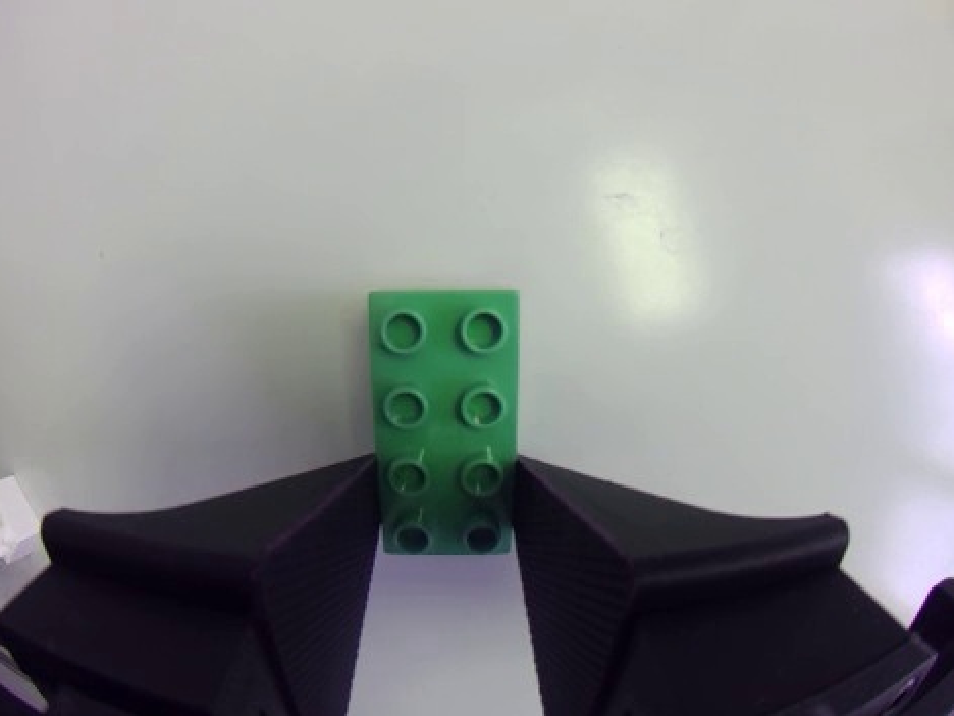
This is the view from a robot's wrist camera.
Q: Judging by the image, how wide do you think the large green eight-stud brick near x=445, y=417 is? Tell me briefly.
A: I'd estimate 3.3 cm.
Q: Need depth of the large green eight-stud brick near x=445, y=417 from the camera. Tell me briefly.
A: Somewhere near 10.6 cm.
